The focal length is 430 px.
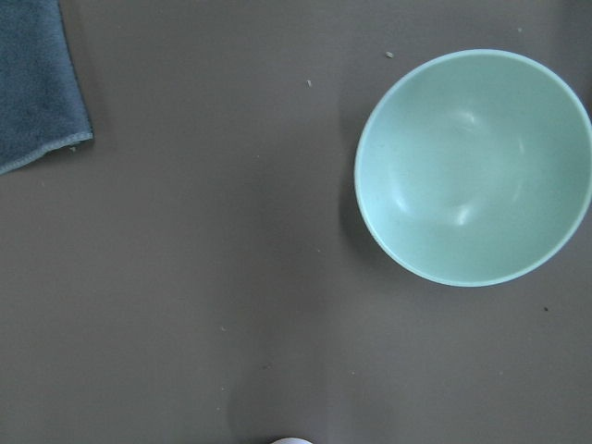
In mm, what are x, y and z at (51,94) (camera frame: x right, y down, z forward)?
(-171, -88, 298)

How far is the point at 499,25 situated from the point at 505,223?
130mm

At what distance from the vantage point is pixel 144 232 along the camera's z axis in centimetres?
32.4

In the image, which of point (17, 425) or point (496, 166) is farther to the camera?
point (17, 425)

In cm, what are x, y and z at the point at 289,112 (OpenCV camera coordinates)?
(-0.6, -7.6, 30.1)

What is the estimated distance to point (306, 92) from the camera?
297 millimetres

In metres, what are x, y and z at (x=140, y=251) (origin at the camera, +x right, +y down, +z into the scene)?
(-0.120, 0.023, 0.327)

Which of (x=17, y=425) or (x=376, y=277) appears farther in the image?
(x=17, y=425)

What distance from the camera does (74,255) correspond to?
1.089 feet

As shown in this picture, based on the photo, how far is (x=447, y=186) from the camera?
29.1 centimetres

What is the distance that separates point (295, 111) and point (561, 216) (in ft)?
0.590

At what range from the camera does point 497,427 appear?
1.080 feet

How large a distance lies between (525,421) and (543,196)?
0.183 m

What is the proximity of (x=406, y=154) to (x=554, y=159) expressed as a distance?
8.7cm

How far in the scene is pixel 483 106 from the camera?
26.8cm

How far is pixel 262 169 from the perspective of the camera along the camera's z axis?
309 mm

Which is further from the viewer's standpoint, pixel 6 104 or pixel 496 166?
pixel 6 104

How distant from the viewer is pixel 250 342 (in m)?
0.333

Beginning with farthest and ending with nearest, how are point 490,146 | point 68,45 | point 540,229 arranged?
1. point 68,45
2. point 490,146
3. point 540,229

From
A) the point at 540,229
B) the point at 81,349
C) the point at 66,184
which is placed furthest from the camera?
the point at 81,349

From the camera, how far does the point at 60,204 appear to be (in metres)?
0.325

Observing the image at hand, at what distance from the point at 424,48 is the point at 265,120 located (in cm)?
11.7

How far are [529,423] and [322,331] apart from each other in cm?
17.4
